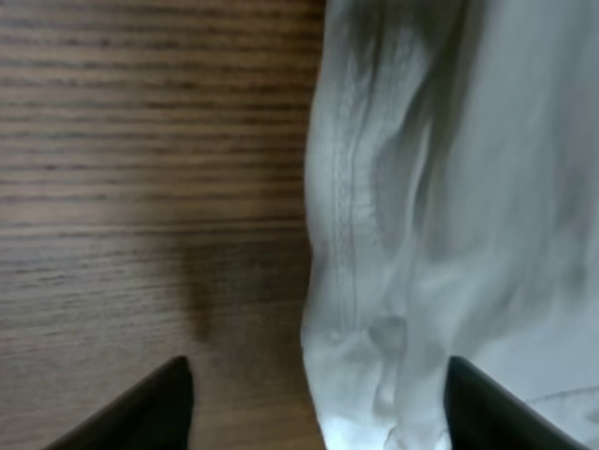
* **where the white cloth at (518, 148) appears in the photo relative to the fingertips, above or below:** above
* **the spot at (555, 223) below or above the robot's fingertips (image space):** above
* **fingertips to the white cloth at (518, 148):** 4.0 cm to the right; 5.1 cm up; 1.0 cm forward
